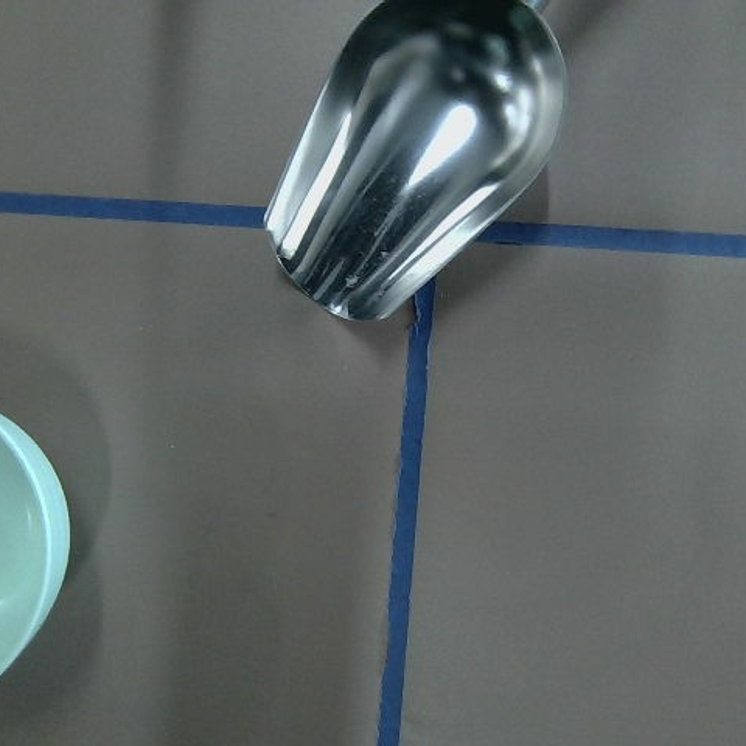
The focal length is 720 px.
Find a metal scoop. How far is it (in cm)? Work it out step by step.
Pixel: (432, 125)
Edges: (321, 97), (514, 197)
Size in pixels = √((514 - 321)² + (197 - 97)²) = 217 px
Real size ≈ 9.2 cm
Distance from the camera = focal length × real size / size in pixels = 720 × 9.2 / 217 = 30.5 cm
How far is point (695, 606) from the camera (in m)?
0.319
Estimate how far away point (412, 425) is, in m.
0.331
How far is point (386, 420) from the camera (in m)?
0.332
